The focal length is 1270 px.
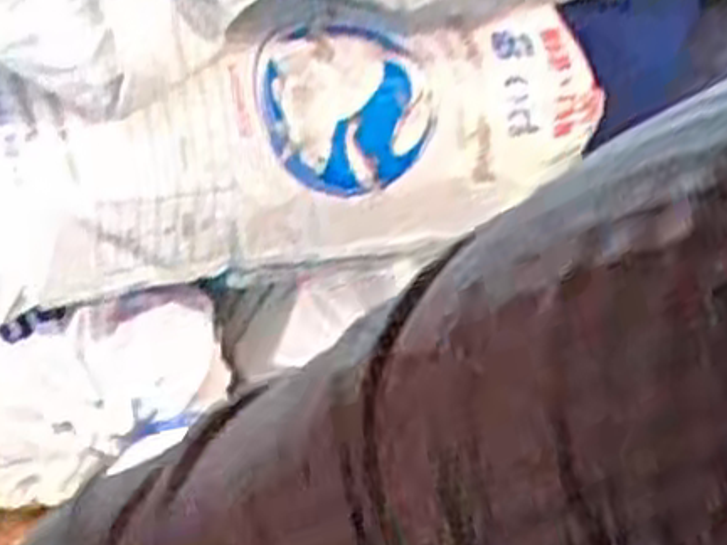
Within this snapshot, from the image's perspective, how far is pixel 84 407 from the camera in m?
1.445

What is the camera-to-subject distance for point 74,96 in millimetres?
1276

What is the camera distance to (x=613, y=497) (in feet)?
0.780

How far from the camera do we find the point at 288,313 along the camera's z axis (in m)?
1.628

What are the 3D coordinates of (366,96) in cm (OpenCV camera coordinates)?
(0.1, -20.9, 154.3)

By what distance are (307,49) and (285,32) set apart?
0.125ft

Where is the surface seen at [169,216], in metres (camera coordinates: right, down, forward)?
(-0.217, -0.063, 1.411)

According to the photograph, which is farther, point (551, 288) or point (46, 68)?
point (46, 68)

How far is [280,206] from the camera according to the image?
1.507 meters

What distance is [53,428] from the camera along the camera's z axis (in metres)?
1.414

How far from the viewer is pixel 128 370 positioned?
1.479 m

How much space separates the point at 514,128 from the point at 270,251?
0.349m

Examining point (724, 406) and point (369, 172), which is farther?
point (369, 172)

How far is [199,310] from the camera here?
60.09 inches

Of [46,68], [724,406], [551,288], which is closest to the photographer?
[724,406]

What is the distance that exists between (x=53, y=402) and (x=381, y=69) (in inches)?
21.39

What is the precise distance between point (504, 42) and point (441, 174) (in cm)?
17.1

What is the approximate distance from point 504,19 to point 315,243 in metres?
0.339

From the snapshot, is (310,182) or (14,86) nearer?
(14,86)

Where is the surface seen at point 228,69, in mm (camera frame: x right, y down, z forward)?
(-152, -226, 1424)

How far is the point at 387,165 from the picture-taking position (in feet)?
5.118

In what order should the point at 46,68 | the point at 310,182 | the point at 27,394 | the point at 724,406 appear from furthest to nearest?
the point at 310,182 → the point at 27,394 → the point at 46,68 → the point at 724,406
